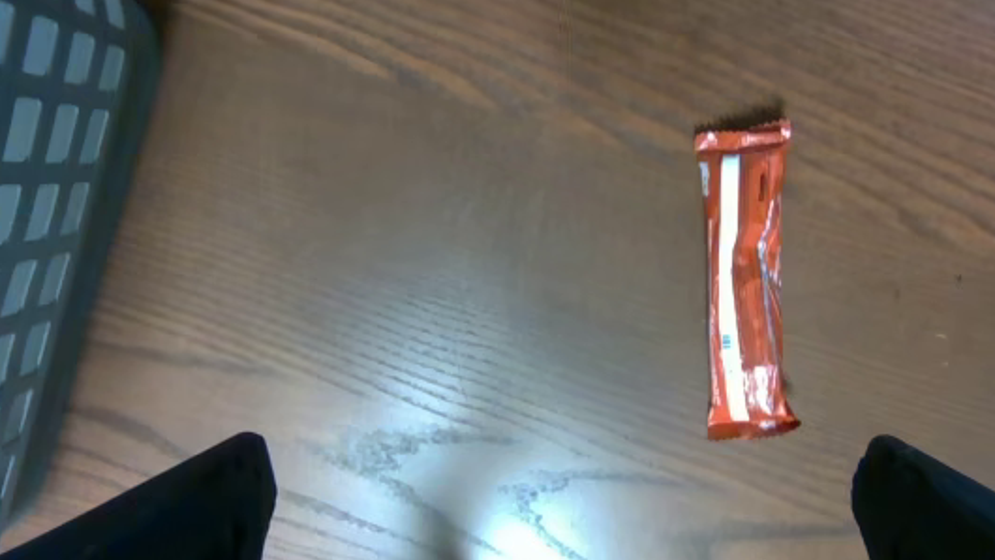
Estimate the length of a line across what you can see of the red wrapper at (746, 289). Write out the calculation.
True size: about 17.8 cm
Edge pixels: (742, 131), (751, 436)
Size in pixels = sqrt((751 - 742)^2 + (436 - 131)^2) = 305 px
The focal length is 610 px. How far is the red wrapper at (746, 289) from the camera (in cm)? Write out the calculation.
Distance = focal length * true size / size in pixels = 610 * 17.8 / 305 = 35.6 cm
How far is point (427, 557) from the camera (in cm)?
36.9
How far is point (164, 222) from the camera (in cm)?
34.9
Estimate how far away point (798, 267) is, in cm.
36.0
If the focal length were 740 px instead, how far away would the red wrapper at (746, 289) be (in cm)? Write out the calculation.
Distance = focal length * true size / size in pixels = 740 * 17.8 / 305 = 43.2 cm
